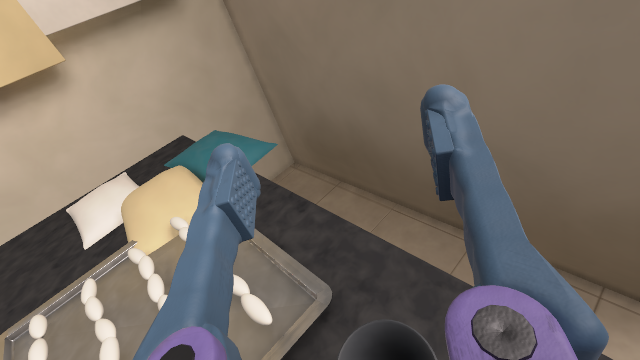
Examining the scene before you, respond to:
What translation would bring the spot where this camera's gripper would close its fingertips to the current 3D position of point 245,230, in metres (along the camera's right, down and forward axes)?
(-0.034, 0.035, -0.019)

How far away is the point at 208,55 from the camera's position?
5.729ft

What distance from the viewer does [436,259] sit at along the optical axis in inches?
54.55

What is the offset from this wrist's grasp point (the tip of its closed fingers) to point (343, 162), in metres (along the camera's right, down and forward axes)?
(0.141, -0.093, 1.732)

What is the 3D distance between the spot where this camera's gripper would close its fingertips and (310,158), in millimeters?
2030

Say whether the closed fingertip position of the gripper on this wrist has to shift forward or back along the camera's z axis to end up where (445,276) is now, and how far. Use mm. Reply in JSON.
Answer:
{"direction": "forward", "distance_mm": 401}

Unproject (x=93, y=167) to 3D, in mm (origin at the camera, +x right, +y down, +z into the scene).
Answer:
(-1155, -64, 1533)

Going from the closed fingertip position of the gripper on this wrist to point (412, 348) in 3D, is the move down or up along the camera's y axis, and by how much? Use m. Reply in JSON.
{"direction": "down", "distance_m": 0.176}

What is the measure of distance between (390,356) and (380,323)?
2.37 inches

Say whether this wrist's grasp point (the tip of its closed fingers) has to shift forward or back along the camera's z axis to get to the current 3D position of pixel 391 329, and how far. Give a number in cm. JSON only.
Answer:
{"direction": "forward", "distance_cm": 15.6}

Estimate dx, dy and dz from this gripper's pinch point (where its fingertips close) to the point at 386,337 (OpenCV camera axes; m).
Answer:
(0.060, 0.171, 0.163)

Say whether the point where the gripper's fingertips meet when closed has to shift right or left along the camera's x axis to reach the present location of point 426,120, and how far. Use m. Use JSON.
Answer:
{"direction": "right", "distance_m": 0.036}

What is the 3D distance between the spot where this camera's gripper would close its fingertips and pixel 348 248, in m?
0.542

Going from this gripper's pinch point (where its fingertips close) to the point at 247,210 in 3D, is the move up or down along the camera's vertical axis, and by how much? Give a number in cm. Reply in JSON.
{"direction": "down", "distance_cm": 2.8}

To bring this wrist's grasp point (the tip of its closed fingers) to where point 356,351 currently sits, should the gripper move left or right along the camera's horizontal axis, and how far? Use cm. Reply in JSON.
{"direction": "right", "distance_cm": 3.0}

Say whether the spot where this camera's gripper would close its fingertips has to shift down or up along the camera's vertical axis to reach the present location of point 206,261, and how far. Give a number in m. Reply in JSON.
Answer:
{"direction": "down", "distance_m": 0.040}

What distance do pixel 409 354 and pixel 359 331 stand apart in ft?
0.191

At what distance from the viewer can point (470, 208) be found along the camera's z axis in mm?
75

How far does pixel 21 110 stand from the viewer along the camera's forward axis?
4.276 ft

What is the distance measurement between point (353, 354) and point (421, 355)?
2.48 inches
